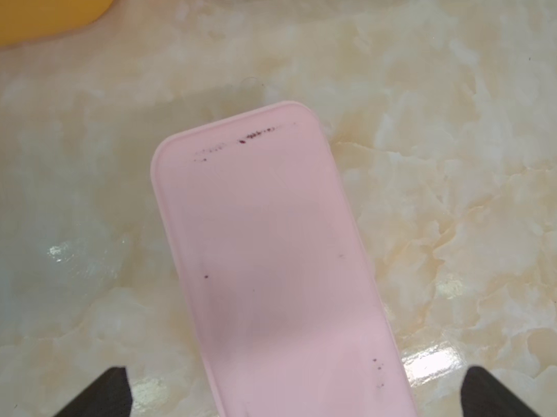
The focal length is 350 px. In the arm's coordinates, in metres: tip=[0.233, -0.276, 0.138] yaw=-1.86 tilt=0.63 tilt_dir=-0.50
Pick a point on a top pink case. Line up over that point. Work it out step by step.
Top pink case: at (279, 277)
Going straight down, the gripper lands at: (276, 331)
Offset right in the image ≈ 0.000 m
Offset up in the image ≈ 0.023 m
Image right, in the arm's axes = (cos(yaw), sin(yaw)) = (cos(-1.86), sin(-1.86)) = (-0.285, -0.958)
Image up, in the arm's axes = (-sin(yaw), cos(yaw)) = (0.958, -0.285)
Move = offset right × image right + offset up × image up = 0.000 × (-0.285, -0.958) + 0.023 × (0.958, -0.285) = (0.022, -0.007) m
New position = tip + move = (0.233, -0.276) + (0.022, -0.007) = (0.255, -0.283) m
Length of the move = √(0.022² + (-0.007)²) = 0.023 m
Already lined up (within 0.02 m)? 0.023 ≥ 0.02, so no
